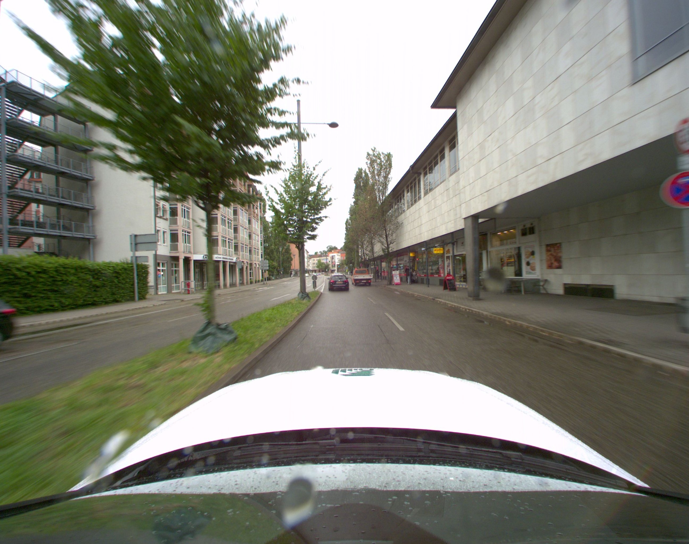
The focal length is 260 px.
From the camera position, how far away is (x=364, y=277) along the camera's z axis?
1115 inches

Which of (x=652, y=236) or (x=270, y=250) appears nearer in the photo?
(x=652, y=236)

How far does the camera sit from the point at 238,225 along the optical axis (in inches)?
1577

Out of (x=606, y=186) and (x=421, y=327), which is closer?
(x=421, y=327)

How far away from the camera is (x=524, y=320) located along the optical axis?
282 inches

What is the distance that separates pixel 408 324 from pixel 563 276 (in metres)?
9.01

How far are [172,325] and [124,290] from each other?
521 inches

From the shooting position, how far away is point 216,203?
5172 mm

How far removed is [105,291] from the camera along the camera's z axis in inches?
642

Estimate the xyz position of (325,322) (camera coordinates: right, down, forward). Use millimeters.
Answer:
(-746, 1585, 7986)

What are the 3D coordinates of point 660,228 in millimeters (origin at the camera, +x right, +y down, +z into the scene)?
(9906, -1326, 8194)

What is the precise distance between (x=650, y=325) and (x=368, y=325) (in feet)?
20.8

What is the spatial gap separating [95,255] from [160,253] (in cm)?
664

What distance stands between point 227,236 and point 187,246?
246 inches

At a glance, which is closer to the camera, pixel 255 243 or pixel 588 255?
pixel 588 255

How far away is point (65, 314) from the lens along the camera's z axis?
12.6 meters

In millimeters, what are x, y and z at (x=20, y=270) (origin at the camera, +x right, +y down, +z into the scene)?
(-15447, 18, 12095)

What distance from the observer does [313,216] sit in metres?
13.5

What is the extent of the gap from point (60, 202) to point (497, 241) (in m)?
36.1

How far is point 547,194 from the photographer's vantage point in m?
8.89

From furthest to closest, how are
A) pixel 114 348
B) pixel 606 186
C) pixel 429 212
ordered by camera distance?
1. pixel 429 212
2. pixel 606 186
3. pixel 114 348

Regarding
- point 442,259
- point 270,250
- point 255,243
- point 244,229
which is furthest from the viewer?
point 270,250

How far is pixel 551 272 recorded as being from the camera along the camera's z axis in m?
12.2
